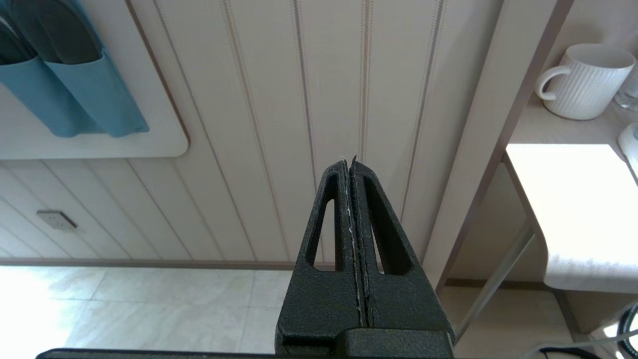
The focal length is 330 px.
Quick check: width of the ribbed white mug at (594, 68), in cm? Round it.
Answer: Around 9 cm, I'd say.
